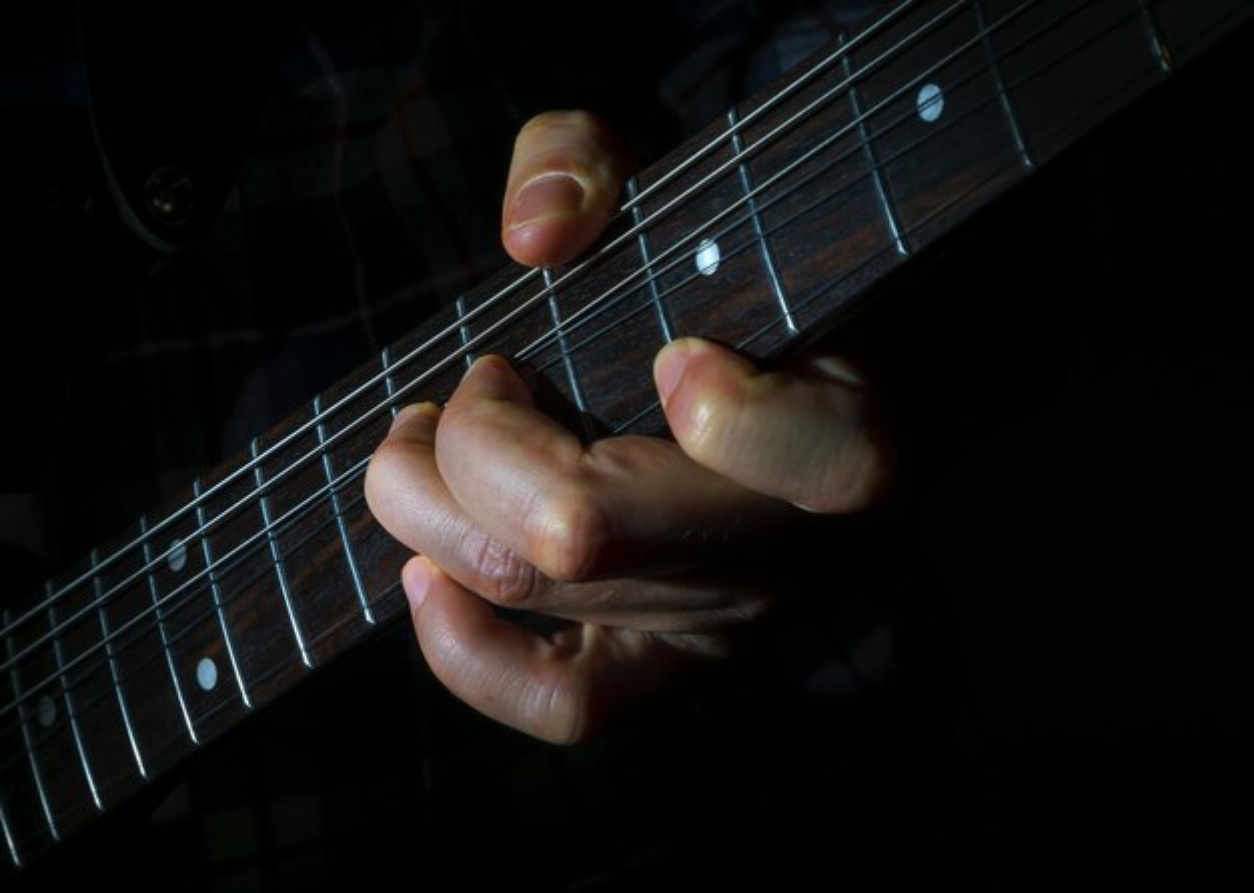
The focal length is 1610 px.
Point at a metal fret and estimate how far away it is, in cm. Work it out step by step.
Location: (163, 631)
Edges: (141, 515), (193, 743)
Size in pixels = sqrt((193 - 141)**2 + (743 - 515)**2) = 234 px
Actual size ~ 5.3 cm
Depth = focal length * actual size / size in pixels = 1610 * 5.3 / 234 = 36.5 cm
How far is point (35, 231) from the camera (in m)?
0.40
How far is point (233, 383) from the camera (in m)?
0.47
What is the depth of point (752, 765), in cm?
45.2
